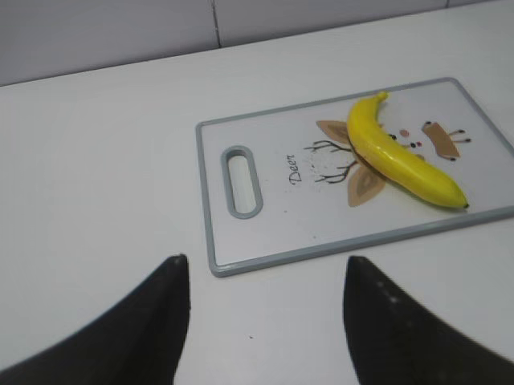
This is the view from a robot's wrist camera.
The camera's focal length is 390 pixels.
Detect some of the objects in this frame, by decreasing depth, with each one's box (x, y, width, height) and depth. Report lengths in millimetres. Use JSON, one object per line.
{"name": "white cutting board", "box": [197, 78, 317, 198], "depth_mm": 432}
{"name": "yellow banana", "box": [347, 91, 121, 117], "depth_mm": 410}

